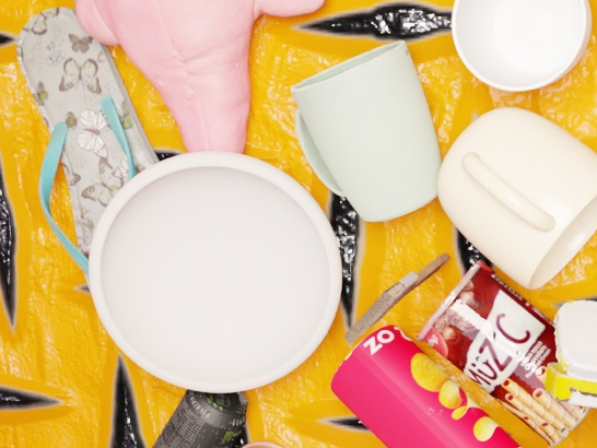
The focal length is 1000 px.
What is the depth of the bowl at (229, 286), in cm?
73.2
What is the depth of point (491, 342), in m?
0.658
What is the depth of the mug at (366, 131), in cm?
69.4
